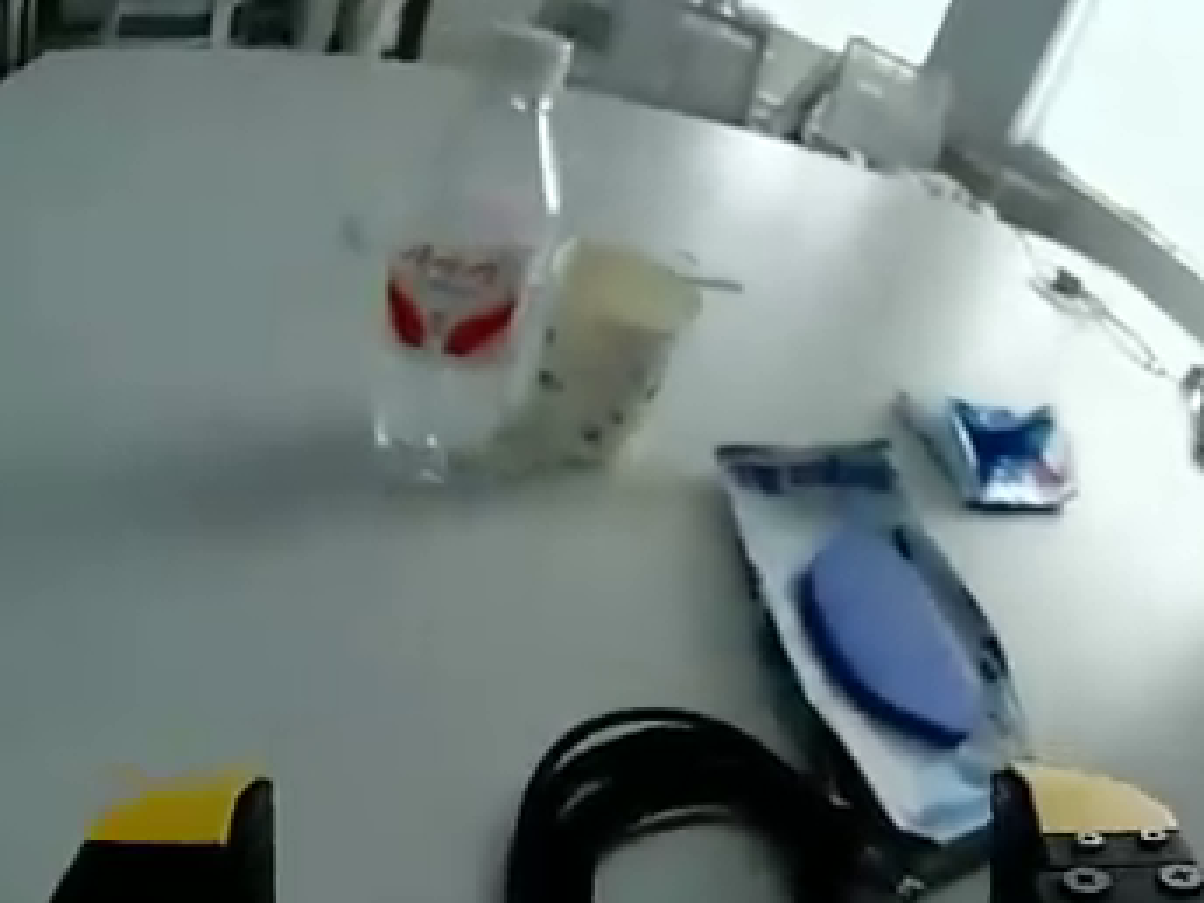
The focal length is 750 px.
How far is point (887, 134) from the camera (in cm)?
198.4
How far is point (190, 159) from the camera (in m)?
0.474
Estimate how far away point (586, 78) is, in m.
1.932
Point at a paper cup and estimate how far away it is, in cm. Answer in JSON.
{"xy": [582, 376], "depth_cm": 30.0}
